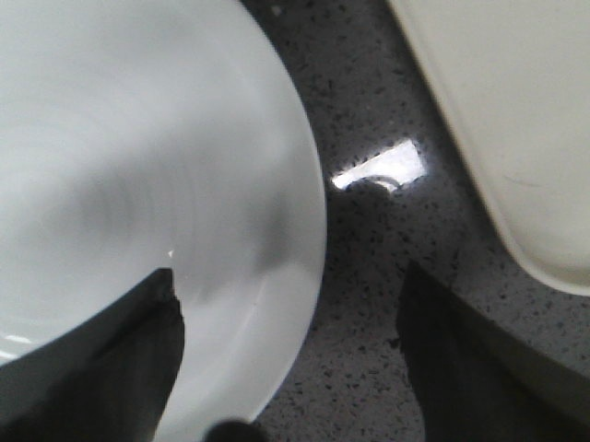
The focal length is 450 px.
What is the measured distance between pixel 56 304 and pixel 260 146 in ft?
0.28

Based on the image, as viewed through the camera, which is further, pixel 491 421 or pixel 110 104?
pixel 110 104

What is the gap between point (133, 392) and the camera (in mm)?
89

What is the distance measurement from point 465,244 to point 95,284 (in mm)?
125

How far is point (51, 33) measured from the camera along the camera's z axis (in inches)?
5.50

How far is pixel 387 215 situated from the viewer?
0.15 meters

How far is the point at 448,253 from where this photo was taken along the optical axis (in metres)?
0.15

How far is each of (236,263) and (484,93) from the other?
0.320 ft

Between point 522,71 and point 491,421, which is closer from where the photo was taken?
point 491,421

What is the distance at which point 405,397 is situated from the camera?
6.36 inches

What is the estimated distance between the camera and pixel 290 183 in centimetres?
14.5

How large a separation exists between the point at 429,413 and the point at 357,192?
7.0cm

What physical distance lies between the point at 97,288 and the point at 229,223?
0.162ft

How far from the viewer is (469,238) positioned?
0.15 m

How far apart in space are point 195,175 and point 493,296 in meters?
0.11

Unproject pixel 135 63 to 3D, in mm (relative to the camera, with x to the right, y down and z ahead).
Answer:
(-50, -43, 142)

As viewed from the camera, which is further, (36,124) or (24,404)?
(36,124)

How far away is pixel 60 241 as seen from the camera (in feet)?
0.49

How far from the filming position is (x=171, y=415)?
0.508 feet

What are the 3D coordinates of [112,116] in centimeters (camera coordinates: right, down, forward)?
(-5.8, -2.7, 14.4)

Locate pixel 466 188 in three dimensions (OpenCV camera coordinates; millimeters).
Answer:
(56, -4, 150)
